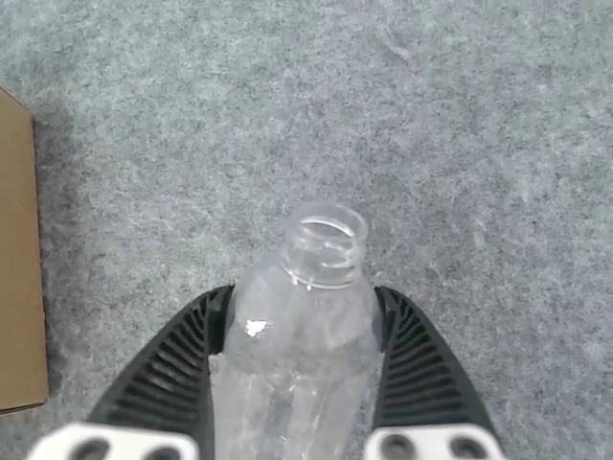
> Of point (78, 375) and point (376, 22), which sits deeper in the scene?
point (376, 22)
> what depth is point (578, 350) at
196 millimeters
> Please tell me the depth of point (489, 61) as seen from the camera.
244 millimeters
